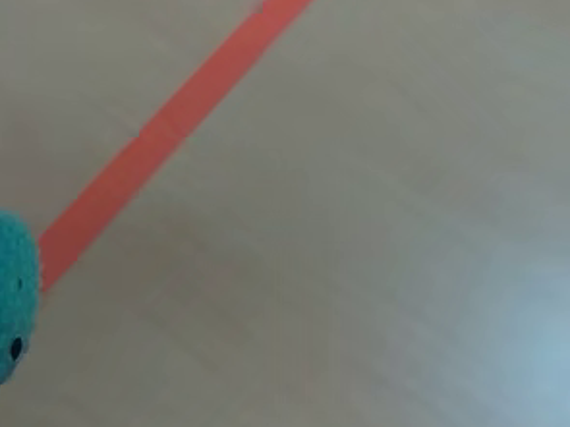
Of the pair the spot at <420, 18> and the spot at <317, 294>, the one farther out is the spot at <420, 18>.
Of the spot at <41, 370> and the spot at <325, 29>, the one in front from the camera's view is the spot at <41, 370>.
Given the spot at <203, 373> and the spot at <476, 93>, the farther one from the lens is the spot at <476, 93>.
The 3D distance between the spot at <203, 373> and the spot at <325, 29> comes to 18 cm.
